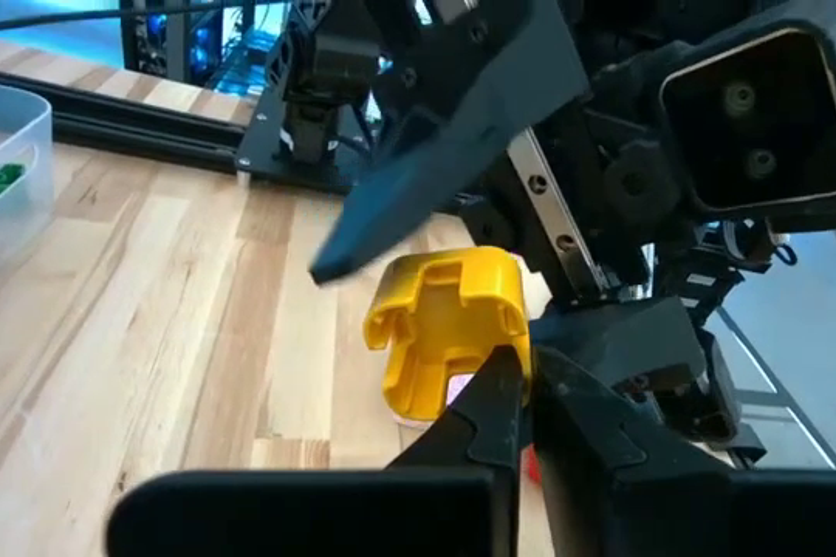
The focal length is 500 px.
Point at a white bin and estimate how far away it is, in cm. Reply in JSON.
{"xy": [17, 109], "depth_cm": 36.3}
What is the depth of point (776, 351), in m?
2.212
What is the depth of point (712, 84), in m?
0.131
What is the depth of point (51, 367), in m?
0.288
